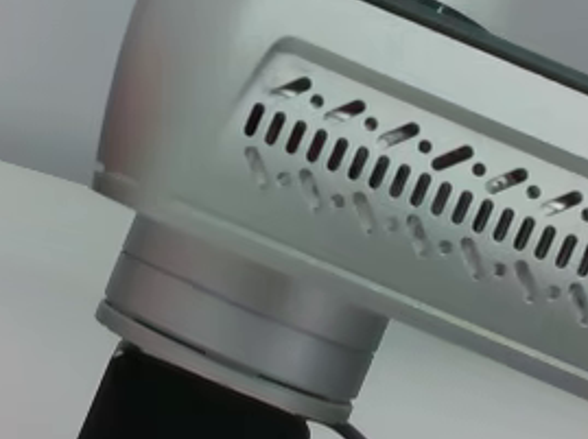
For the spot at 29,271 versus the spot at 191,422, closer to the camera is the spot at 191,422.
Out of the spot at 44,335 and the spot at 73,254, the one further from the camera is the spot at 73,254.
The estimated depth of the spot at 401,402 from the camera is 696 mm.
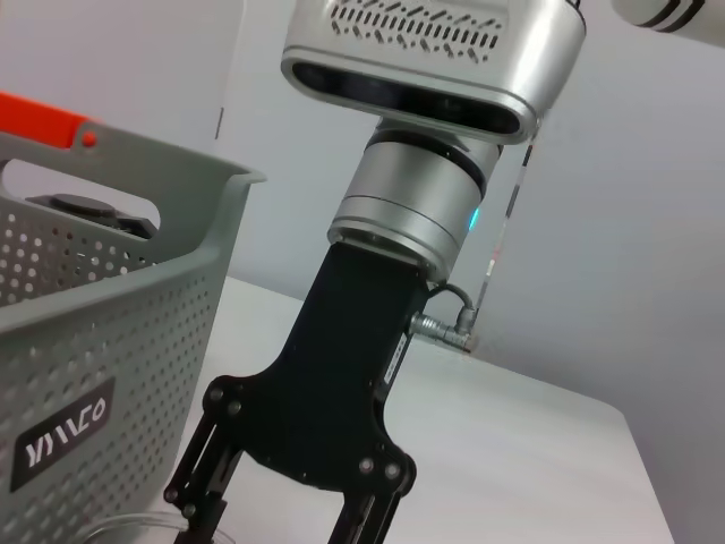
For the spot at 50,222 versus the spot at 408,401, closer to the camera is the spot at 50,222.
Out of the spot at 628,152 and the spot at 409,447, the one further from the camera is the spot at 628,152.
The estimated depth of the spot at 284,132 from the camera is 901 mm.
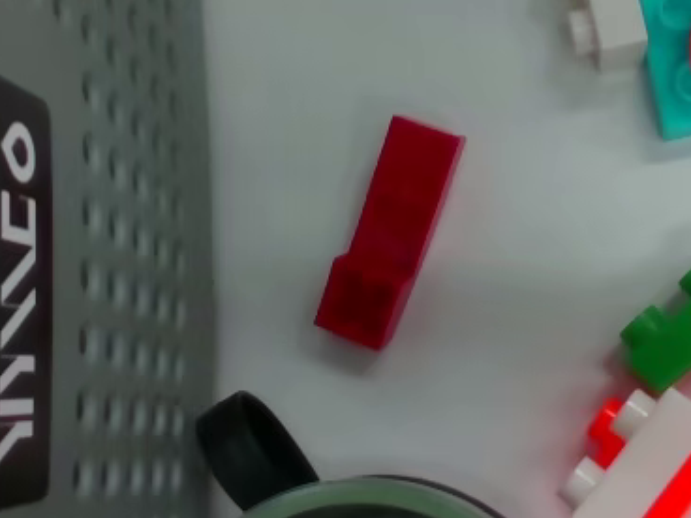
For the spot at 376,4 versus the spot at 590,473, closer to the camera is the spot at 590,473.
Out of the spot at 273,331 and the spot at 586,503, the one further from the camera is the spot at 273,331.
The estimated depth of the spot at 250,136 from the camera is 263 mm.
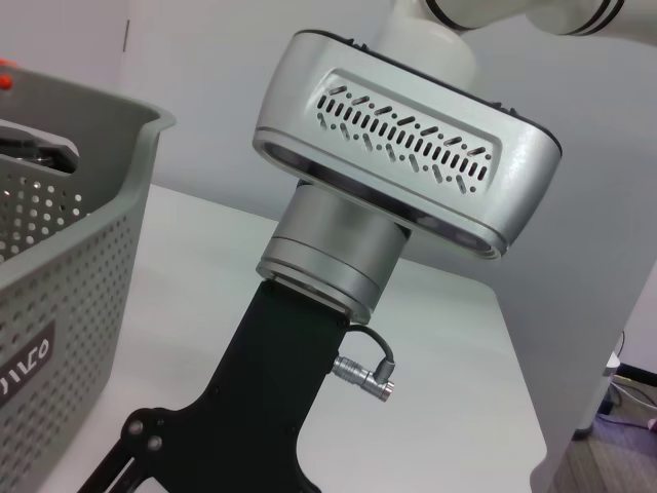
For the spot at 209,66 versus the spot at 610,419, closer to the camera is the spot at 209,66.
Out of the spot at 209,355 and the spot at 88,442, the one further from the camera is the spot at 209,355.
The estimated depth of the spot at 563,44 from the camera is 811 mm.
